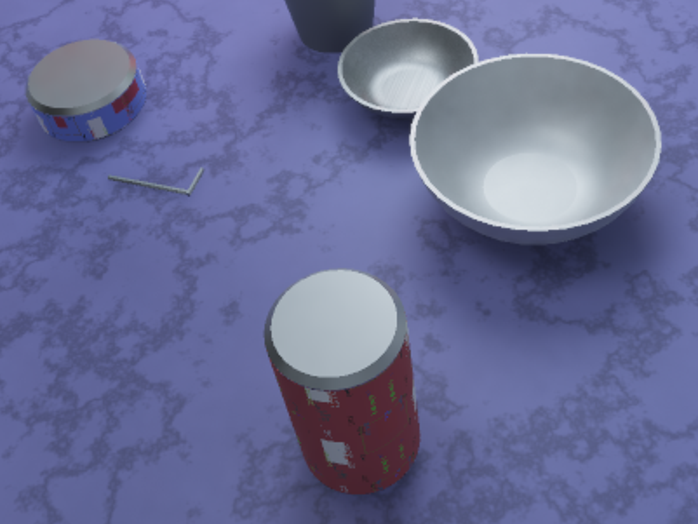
Looking through the camera, the spot at pixel x=509, y=7 is about 28.6in away.
The depth of the can @ x=347, y=378 is 15.7in.
In camera coordinates, the spot at pixel x=345, y=425 has a depth of 16.8in.
The spot at pixel x=570, y=26 has a depth from the camera of 27.7in.
Compared with the spot at pixel x=390, y=443, the spot at pixel x=359, y=204 is farther from the lens by 6.4in.
In camera coordinates, the spot at pixel x=416, y=73 has a depth of 26.9in.
